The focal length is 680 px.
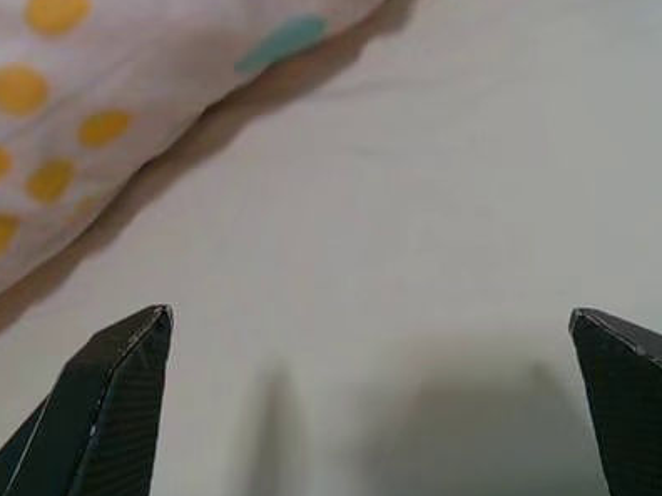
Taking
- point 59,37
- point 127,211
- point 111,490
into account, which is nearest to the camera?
point 111,490

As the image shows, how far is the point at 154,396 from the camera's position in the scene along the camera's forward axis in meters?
0.099

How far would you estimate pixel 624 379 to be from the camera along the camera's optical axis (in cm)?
9.6

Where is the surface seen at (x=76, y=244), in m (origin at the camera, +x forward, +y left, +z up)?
(0.244, 0.093, 0.001)

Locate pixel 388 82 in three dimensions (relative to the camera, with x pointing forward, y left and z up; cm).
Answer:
(22.5, -1.9, 5.5)

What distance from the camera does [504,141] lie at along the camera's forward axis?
0.204m

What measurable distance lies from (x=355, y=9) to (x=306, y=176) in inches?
2.30

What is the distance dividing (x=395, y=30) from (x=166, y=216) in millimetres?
102

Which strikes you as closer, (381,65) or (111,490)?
(111,490)

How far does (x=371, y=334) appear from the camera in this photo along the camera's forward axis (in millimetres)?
194

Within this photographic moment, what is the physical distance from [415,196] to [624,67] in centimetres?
7.3

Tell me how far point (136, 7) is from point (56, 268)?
10.6 cm

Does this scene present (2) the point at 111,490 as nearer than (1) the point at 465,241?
Yes

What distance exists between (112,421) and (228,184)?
0.156 meters

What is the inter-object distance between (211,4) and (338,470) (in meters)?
0.134

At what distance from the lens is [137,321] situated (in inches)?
3.95

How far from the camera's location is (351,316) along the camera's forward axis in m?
0.198

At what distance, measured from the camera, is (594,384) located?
107 millimetres

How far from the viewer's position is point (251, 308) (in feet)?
0.690

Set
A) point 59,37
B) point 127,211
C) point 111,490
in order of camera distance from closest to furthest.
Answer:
point 111,490
point 59,37
point 127,211

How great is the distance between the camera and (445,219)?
20.0cm

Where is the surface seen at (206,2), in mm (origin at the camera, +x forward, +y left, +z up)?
(188, 35, 69)

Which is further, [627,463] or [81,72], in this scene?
[81,72]
